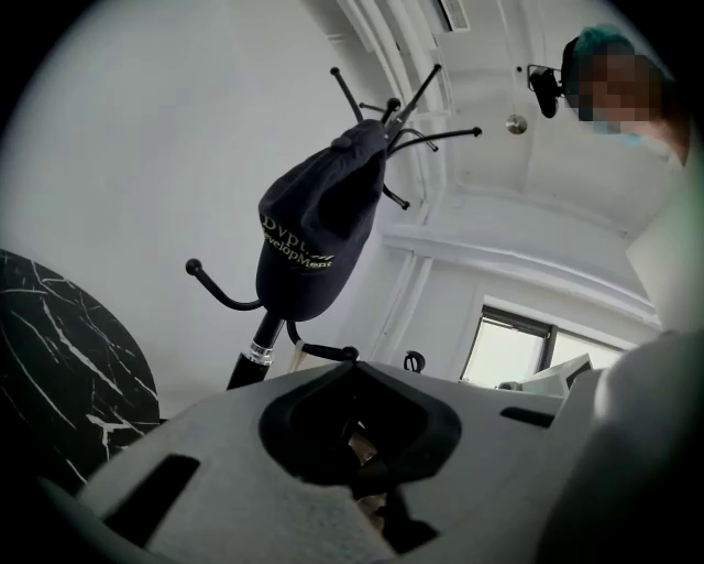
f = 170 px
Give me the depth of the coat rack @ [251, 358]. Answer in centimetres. 20.3 centimetres
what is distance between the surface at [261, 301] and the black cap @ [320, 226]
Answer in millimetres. 144 millimetres
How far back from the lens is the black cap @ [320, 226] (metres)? 0.128 metres
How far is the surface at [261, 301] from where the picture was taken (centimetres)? 20.7 centimetres
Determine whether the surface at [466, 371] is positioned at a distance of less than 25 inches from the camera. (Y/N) N
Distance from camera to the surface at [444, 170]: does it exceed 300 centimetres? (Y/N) N
